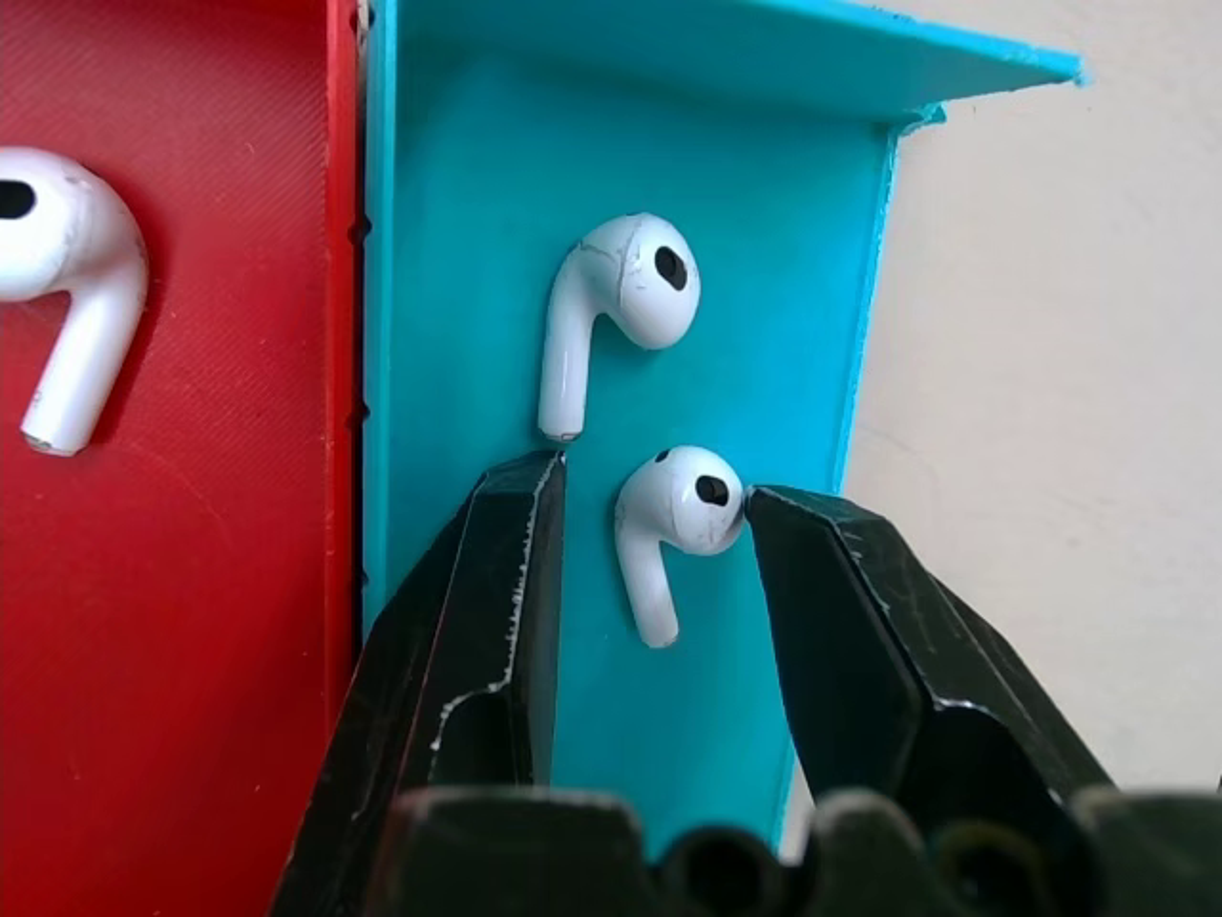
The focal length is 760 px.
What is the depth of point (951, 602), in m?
0.073
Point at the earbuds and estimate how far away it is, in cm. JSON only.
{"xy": [676, 520], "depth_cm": 10.2}
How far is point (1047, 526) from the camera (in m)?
0.142
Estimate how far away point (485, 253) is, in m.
0.095
